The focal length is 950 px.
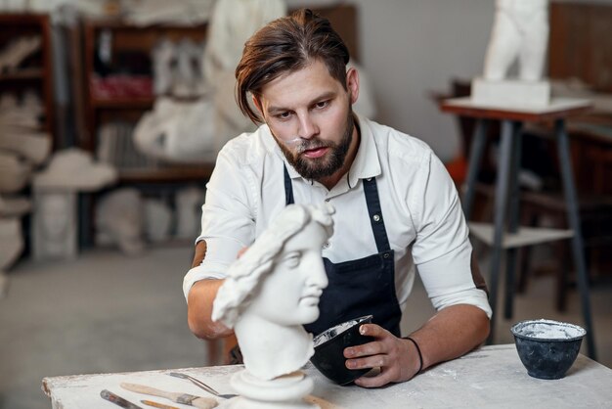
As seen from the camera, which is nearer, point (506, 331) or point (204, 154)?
point (506, 331)

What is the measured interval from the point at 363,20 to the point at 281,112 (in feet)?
17.3

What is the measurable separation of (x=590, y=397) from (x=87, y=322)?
3.52 m

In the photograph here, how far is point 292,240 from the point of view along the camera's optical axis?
5.46 feet

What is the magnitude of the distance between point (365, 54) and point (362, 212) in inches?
200

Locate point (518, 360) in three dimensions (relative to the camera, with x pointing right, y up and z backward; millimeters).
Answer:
(485, -356, -2174)

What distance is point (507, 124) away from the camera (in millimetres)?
3668

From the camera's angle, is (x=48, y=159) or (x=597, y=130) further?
(x=48, y=159)

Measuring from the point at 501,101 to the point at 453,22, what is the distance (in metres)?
3.85

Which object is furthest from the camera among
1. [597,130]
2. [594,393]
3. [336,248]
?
[597,130]

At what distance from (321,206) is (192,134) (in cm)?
410

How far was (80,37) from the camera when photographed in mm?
6516

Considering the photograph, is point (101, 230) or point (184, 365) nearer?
point (184, 365)

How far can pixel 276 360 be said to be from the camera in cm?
176

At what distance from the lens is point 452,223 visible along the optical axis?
2354 mm

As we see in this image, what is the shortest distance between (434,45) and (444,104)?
3752 millimetres

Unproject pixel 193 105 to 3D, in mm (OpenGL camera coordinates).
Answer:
(-690, 606, -5820)

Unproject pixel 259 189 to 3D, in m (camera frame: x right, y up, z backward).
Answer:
(-0.12, 0.04, -2.39)

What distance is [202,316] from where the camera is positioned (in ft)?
6.68

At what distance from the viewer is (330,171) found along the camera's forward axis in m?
2.22

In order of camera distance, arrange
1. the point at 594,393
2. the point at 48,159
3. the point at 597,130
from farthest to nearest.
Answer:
the point at 48,159
the point at 597,130
the point at 594,393

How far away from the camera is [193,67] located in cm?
667

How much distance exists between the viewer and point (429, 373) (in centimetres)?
210
